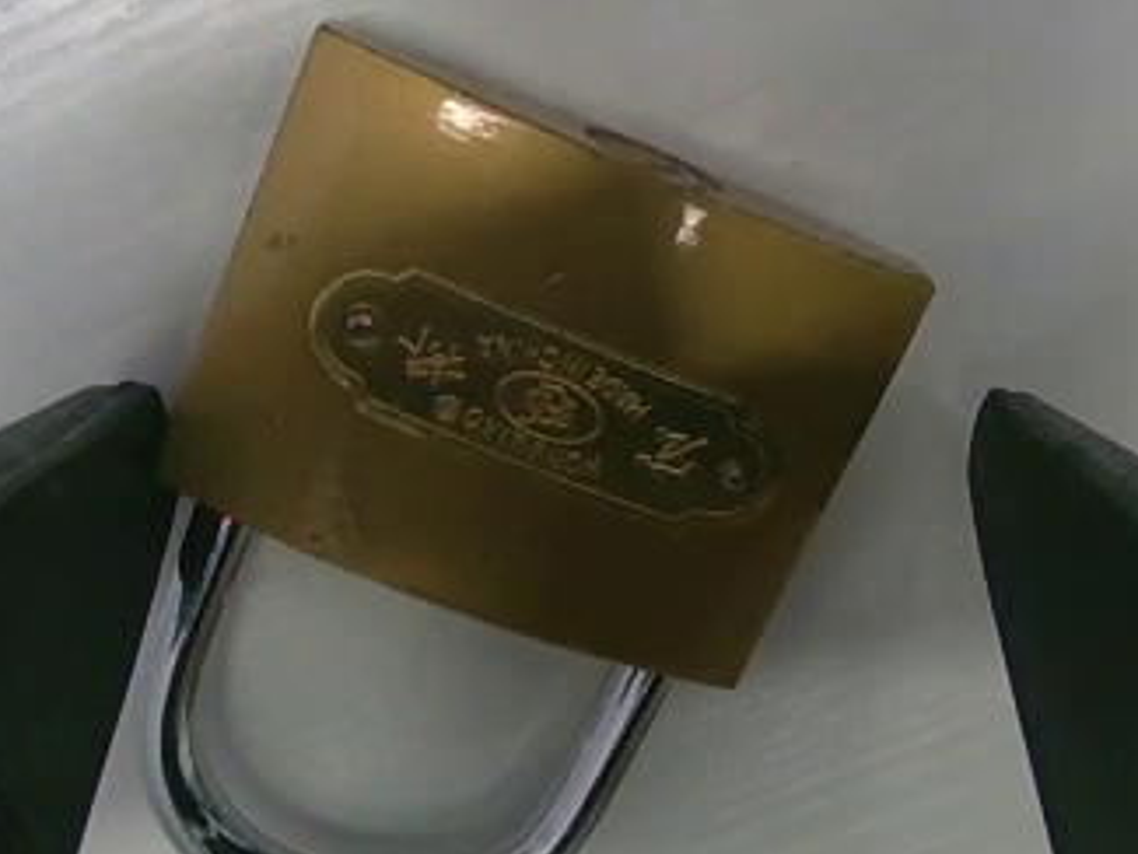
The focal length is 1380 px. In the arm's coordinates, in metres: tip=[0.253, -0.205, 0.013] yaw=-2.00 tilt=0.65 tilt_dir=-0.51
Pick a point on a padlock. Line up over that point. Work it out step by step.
Padlock: pixel (530, 376)
Going straight down, the gripper lands at: (568, 407)
Error right in the image ≈ -0.004 m
Error up in the image ≈ 0.008 m
Image right, in the arm's axes = (cos(yaw), sin(yaw)) = (cos(-2.00), sin(-2.00)) = (-0.416, -0.909)
Image up, in the arm's axes = (-sin(yaw), cos(yaw)) = (0.909, -0.416)
Move = error right × image right + error up × image up = -0.004 × (-0.416, -0.909) + 0.008 × (0.909, -0.416) = (0.009, 0.000) m
Goal = tip + move = (0.253, -0.205) + (0.009, 0.000) = (0.262, -0.205) m
Length of the move = √(0.009² + 0.000²) = 0.009 m
Lined up before the move (within 0.02 m)? 0.009 < 0.02, so yes
